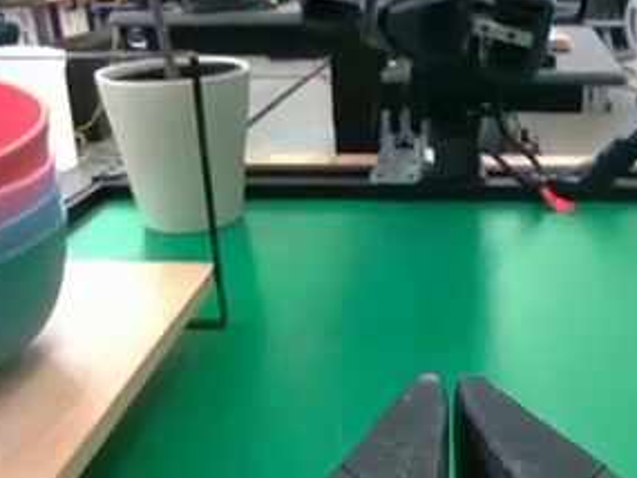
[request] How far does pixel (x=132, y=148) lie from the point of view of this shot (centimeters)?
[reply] around 64.1 cm
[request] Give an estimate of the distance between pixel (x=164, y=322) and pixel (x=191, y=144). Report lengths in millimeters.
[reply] around 250 mm
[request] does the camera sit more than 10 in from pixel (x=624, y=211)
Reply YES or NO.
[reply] YES
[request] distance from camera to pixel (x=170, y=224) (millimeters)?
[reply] around 666 mm
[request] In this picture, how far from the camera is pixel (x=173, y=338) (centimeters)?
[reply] around 41.2 cm
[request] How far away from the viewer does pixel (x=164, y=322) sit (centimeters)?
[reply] around 41.4 cm
